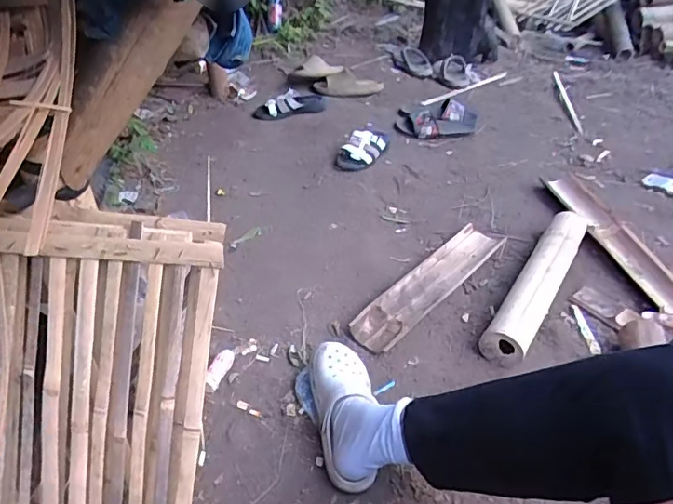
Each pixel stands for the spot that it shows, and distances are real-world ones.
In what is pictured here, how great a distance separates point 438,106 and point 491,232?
62.8 cm

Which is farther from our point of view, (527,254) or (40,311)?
(527,254)

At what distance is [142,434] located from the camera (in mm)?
701

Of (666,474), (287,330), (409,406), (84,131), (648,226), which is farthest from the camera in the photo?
(648,226)

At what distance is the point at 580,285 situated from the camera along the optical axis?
1240 millimetres

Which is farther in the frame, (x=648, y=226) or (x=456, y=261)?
(x=648, y=226)

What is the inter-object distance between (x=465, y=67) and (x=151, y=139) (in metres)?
1.303

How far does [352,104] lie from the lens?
72.03 inches

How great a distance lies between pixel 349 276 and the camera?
4.085 ft

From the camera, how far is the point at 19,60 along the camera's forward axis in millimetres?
479

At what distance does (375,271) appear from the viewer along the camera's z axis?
4.142 feet

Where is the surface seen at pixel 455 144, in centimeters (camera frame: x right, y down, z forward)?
(37.3, -34.0, 169.2)

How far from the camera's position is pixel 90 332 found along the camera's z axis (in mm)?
694

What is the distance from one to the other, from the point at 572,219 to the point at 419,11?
1.650 m

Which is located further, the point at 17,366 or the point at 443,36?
the point at 443,36

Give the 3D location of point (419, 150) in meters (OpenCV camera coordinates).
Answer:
(0.255, -0.318, 1.659)

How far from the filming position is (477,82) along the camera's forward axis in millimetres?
2112

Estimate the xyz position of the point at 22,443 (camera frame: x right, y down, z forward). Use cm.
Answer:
(-44.4, 27.1, 70.8)

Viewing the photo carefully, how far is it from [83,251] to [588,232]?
1.177m

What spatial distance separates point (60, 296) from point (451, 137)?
1.344 metres

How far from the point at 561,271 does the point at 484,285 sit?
0.568 ft

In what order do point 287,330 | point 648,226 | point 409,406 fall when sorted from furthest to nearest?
point 648,226
point 287,330
point 409,406

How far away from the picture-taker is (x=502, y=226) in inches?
55.88
